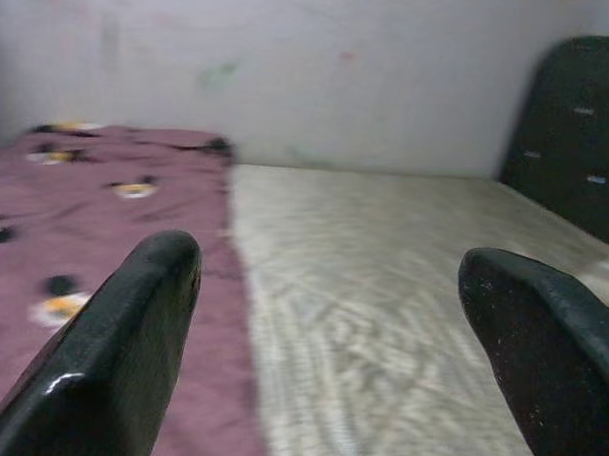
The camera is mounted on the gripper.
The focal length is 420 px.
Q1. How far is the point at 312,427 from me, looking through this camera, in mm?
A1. Close to 535 millimeters.

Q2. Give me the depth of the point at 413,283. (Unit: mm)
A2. 880 millimeters.

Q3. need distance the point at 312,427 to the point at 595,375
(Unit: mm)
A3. Just about 531 millimeters.

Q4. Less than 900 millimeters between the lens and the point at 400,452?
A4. Yep.

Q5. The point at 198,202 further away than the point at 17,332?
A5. Yep.

